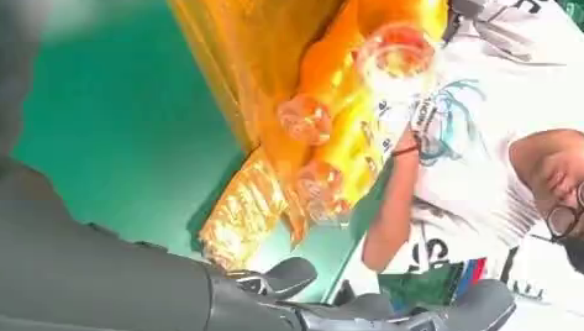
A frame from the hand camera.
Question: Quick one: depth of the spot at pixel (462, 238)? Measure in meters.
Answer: Its depth is about 1.02 m.

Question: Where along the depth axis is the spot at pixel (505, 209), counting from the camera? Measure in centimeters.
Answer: Around 98 cm.

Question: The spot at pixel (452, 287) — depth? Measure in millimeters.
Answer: Estimated at 2799 mm.

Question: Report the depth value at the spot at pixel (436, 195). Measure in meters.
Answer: 1.03 m, roughly.

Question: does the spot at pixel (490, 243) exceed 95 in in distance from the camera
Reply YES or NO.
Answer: NO

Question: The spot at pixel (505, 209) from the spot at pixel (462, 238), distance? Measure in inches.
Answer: The distance is about 4 in.

